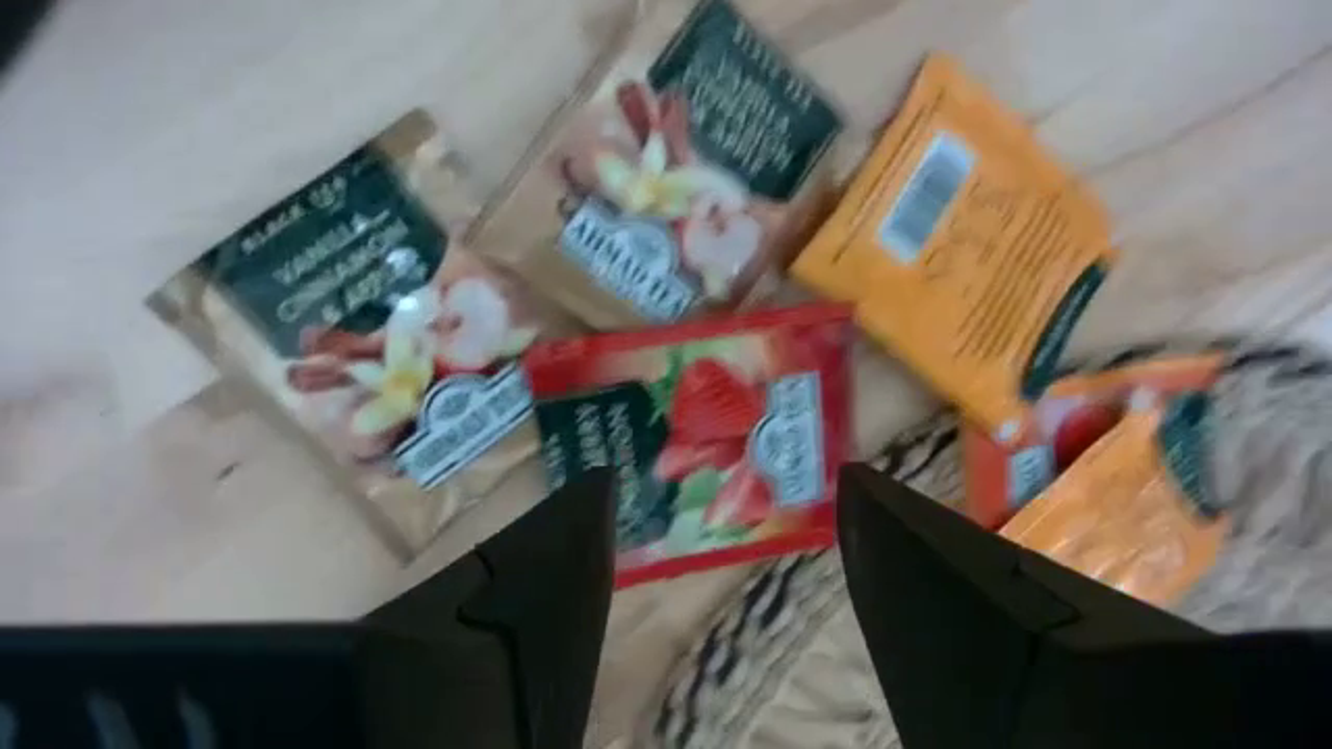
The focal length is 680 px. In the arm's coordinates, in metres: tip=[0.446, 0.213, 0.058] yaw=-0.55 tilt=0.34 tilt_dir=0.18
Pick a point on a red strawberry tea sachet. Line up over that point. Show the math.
Red strawberry tea sachet: at (700, 404)
Spot straight below the gripper: (661, 437)
Gap right in the image ≈ 0.009 m
Gap up in the image ≈ 0.008 m
Image right, in the arm's axes = (cos(yaw), sin(yaw)) = (cos(-0.55), sin(-0.55)) = (0.853, -0.523)
Image up, in the arm's axes = (-sin(yaw), cos(yaw)) = (0.523, 0.853)
Move = gap right × image right + gap up × image up = 0.009 × (0.853, -0.523) + 0.008 × (0.523, 0.853) = (0.012, 0.002) m
Target = tip + move = (0.446, 0.213) + (0.012, 0.002) = (0.458, 0.215) m
Length of the move = √(0.012² + 0.002²) = 0.012 m
Lined up before moving (within 0.02 m)? 0.012 < 0.02, so yes
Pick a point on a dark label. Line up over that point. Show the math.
Dark label: at (764, 125)
Spot straight below the gripper: (661, 437)
Gap right in the image ≈ 0.024 m
Gap up in the image ≈ 0.071 m
Image right, in the arm's axes = (cos(yaw), sin(yaw)) = (cos(-0.55), sin(-0.55)) = (0.853, -0.523)
Image up, in the arm's axes = (-sin(yaw), cos(yaw)) = (0.523, 0.853)
Move = gap right × image right + gap up × image up = 0.024 × (0.853, -0.523) + 0.071 × (0.523, 0.853) = (0.058, 0.048) m
Target = tip + move = (0.446, 0.213) + (0.058, 0.048) = (0.504, 0.261) m
Length of the move = √(0.058² + 0.048²) = 0.075 m
Lined up before moving (within 0.02 m)? 0.075 ≥ 0.02, so no
